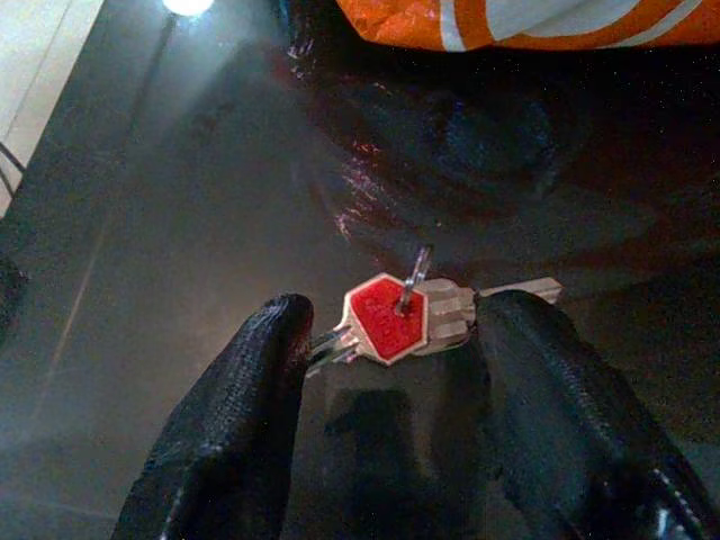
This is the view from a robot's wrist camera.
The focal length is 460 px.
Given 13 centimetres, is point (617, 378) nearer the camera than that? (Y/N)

Y

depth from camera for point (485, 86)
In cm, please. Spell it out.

Eighteen centimetres

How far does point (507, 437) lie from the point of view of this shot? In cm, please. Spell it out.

Eight centimetres

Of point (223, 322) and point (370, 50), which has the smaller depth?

Point (223, 322)

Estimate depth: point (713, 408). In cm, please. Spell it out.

Twelve centimetres

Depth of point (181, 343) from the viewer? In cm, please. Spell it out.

Fifteen centimetres

